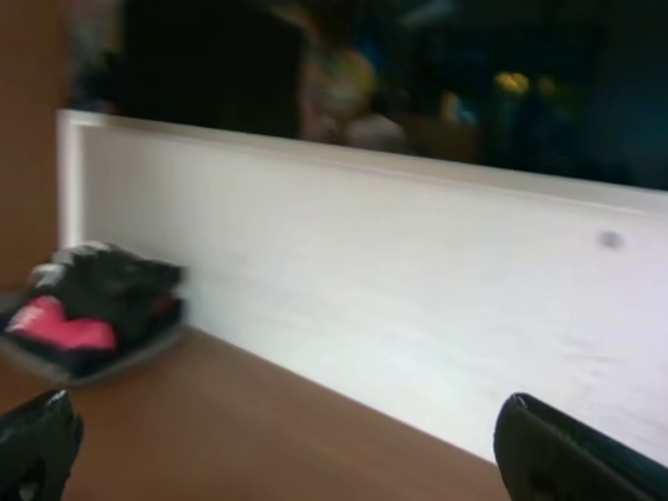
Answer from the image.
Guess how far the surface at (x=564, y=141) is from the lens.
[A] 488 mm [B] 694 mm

B

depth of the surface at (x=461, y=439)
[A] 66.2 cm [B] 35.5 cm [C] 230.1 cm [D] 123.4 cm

A

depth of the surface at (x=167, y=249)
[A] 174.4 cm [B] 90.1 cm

B

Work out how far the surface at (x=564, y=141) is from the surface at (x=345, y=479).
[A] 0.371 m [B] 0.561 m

B

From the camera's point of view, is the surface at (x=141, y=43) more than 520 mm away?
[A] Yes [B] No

A

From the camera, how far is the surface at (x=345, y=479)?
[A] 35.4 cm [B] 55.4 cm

B

